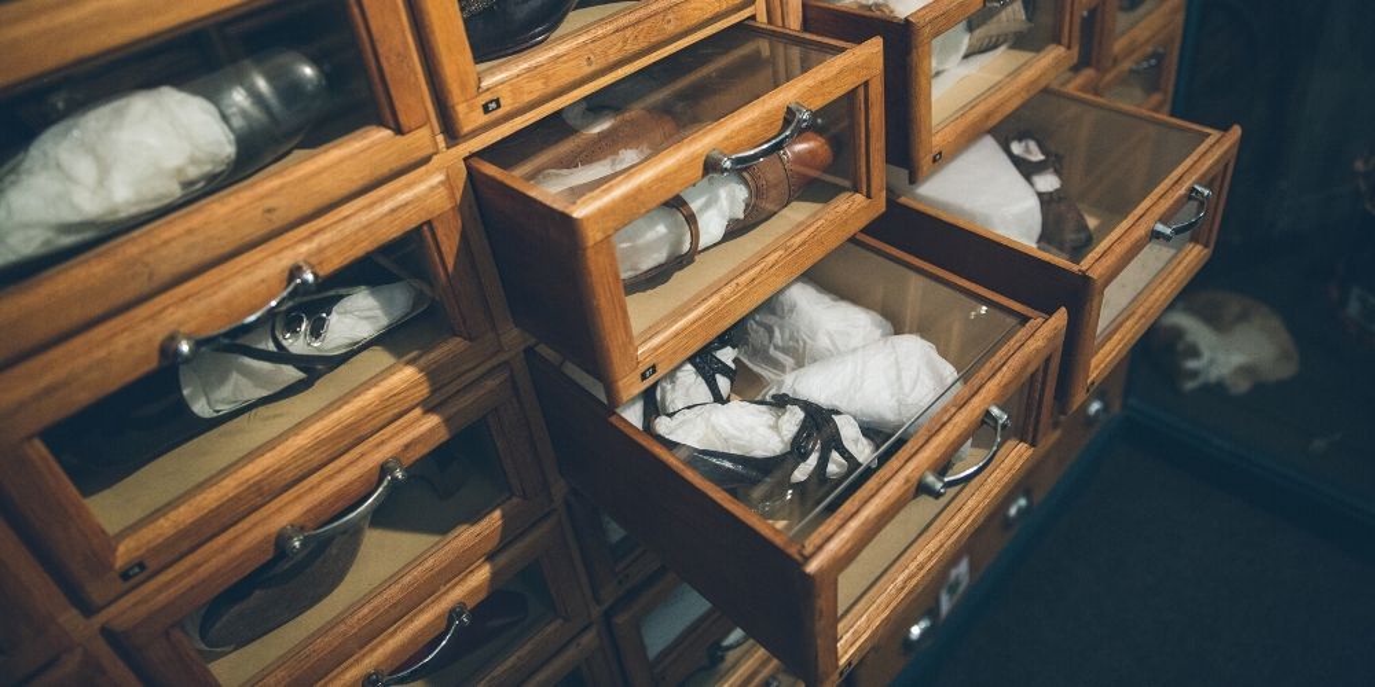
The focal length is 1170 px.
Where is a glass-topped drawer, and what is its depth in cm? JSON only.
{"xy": [682, 198], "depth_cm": 103.7}
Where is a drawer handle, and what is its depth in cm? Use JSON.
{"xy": [194, 344], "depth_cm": 81.2}
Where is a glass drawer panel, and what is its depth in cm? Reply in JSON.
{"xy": [250, 393], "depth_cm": 95.1}
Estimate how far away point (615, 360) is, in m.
0.94
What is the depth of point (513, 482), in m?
1.13
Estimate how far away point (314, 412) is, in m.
0.95
